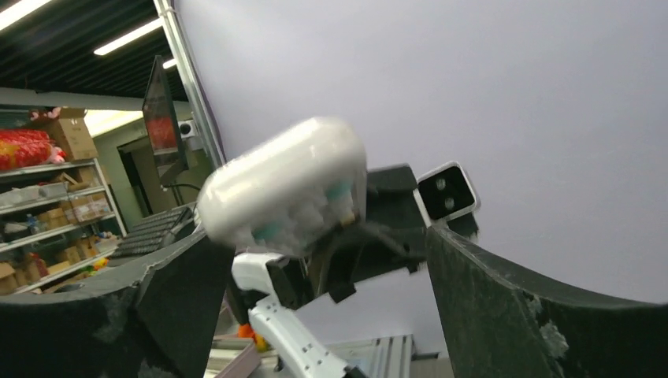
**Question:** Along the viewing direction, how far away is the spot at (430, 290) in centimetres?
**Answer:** about 70.9 centimetres

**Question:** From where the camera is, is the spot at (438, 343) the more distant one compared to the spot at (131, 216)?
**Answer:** no

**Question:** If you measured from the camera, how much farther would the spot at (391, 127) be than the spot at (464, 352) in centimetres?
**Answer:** about 55.7 centimetres

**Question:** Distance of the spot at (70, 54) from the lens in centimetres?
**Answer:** about 330.7 centimetres

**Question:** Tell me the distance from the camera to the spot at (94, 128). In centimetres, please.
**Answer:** about 416.8 centimetres

